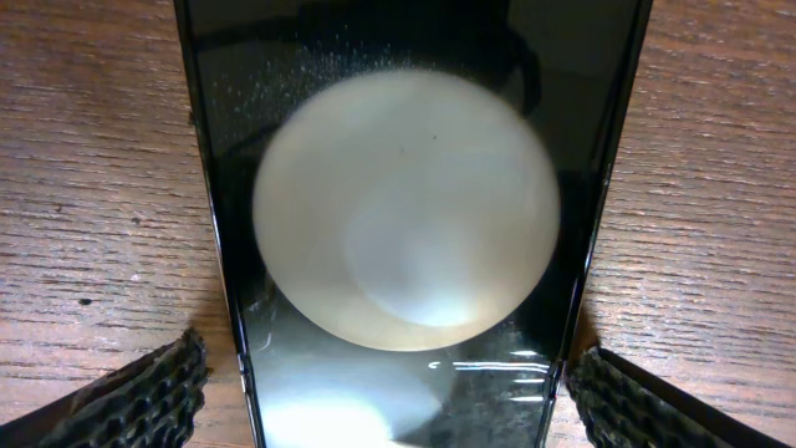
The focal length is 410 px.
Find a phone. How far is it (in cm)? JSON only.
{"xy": [338, 393], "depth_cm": 9.9}
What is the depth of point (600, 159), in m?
0.077
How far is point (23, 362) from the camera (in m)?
0.099
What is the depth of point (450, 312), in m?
0.082
